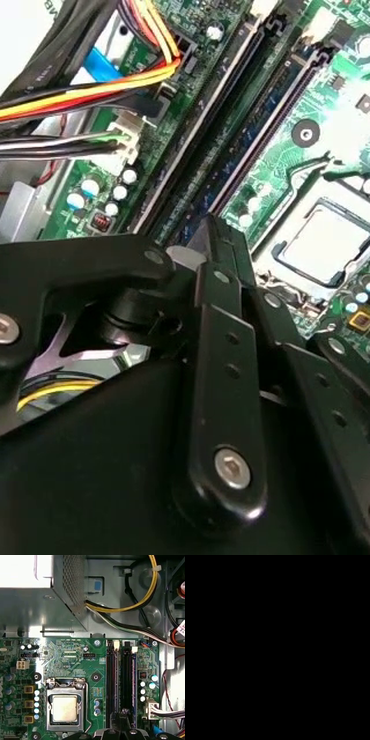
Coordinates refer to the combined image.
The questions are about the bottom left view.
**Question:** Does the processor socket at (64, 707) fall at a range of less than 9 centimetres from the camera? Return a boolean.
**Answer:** false

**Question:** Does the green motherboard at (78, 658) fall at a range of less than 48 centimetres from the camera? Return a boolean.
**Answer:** true

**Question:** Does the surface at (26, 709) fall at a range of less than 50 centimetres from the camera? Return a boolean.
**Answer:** true

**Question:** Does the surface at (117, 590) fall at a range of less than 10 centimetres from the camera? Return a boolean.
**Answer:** false

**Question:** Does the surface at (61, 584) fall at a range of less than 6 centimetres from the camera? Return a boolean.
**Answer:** false

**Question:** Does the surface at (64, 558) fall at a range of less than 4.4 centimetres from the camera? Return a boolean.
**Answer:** false

